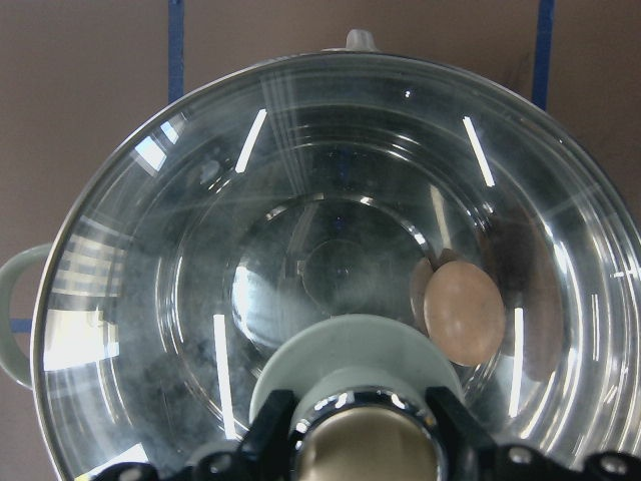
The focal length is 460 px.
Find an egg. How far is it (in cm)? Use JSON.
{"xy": [464, 311], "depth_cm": 24.6}
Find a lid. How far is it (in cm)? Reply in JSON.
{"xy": [301, 194], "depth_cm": 25.0}
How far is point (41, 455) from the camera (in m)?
0.34
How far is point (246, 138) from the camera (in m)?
0.20
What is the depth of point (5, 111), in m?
0.31
